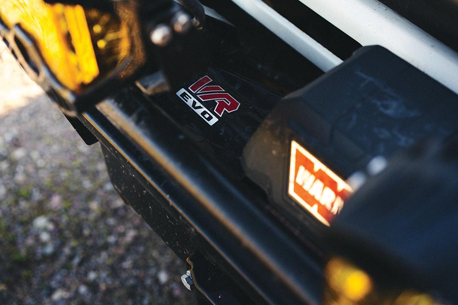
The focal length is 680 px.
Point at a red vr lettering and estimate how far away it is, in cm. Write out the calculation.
Location: (215, 96)
Endpoints: (194, 82), (236, 109)
Apparent size = √((236 - 194)² + (109 - 82)²) = 50 px
Actual size ≈ 5.9 cm
Distance from the camera = focal length · actual size / apparent size = 680 · 5.9 / 50 = 80.2 cm
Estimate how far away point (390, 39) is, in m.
0.709
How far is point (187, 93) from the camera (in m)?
0.795
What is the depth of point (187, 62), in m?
0.613
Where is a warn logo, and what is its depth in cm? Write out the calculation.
Location: (315, 185)
Endpoints: (291, 147), (336, 214)
Apparent size = √((336 - 291)² + (214 - 147)²) = 81 px
Actual size ≈ 7.4 cm
Distance from the camera = focal length · actual size / apparent size = 680 · 7.4 / 81 = 62.1 cm
